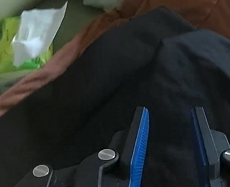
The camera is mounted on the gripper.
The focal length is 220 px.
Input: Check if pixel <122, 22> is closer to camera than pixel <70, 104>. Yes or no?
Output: No
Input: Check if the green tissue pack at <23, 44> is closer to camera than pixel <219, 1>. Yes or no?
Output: Yes
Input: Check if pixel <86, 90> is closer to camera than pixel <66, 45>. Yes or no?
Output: Yes
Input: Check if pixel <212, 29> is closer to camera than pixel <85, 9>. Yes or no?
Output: Yes
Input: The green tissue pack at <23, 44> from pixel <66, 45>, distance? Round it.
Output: 7 cm
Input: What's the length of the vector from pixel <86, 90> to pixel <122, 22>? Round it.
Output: 23 cm
